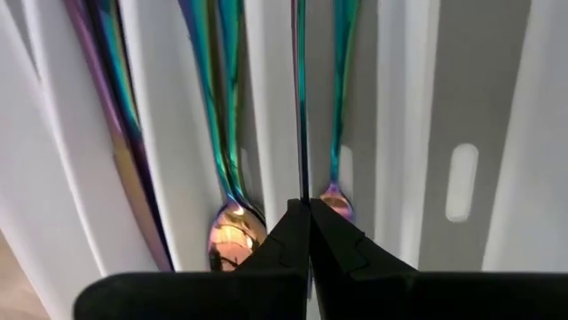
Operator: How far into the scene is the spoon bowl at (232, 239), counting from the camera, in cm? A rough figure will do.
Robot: around 16 cm
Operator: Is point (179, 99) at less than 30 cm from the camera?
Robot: yep
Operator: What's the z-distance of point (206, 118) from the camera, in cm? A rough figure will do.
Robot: around 15 cm
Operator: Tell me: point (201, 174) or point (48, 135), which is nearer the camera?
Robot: point (201, 174)
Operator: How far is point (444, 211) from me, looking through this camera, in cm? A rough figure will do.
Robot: around 15 cm
